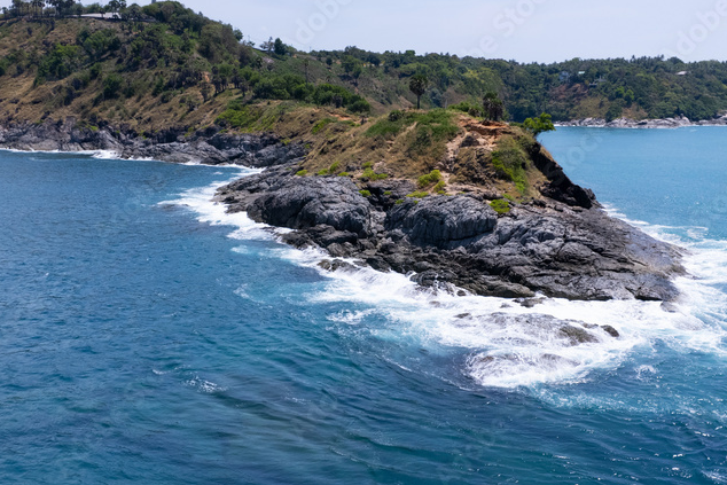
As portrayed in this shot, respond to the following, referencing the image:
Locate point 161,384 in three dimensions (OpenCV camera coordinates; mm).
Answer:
(-11212, 7931, 37407)

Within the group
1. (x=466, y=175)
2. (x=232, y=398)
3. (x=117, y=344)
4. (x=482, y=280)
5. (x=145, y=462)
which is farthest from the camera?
(x=466, y=175)

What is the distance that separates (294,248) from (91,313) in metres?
22.6

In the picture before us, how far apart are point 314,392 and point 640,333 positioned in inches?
899

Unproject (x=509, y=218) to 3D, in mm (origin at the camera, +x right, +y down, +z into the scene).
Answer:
(13666, -2231, 59200)

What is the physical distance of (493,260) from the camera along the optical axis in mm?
54682

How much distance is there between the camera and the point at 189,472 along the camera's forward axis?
2875cm

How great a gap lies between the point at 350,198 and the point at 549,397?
128 ft

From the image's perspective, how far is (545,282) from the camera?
5129 centimetres

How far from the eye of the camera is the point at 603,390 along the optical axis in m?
35.6

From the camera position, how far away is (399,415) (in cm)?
3359

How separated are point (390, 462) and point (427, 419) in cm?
434

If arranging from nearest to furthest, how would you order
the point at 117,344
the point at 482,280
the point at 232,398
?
the point at 232,398 → the point at 117,344 → the point at 482,280

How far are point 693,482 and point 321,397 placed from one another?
1868 cm

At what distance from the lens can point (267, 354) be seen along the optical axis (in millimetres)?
41546

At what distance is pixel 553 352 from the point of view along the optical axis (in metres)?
40.2

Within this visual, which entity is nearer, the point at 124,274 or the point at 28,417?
the point at 28,417

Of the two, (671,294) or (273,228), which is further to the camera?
(273,228)

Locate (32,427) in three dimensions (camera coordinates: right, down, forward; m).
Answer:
(-16.01, 8.97, 33.14)

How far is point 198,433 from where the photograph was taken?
1257 inches

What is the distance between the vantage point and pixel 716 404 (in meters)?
33.4

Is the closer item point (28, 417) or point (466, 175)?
point (28, 417)

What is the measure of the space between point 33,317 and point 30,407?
1492 cm
